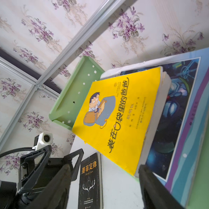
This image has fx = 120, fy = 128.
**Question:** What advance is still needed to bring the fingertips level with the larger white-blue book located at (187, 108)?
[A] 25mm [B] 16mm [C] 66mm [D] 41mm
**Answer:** C

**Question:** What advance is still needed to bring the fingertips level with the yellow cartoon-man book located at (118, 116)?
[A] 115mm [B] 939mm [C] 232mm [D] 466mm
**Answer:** A

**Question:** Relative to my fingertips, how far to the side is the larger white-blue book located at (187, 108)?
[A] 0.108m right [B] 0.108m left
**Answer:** A

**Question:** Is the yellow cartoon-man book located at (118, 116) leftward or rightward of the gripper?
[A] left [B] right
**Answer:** B

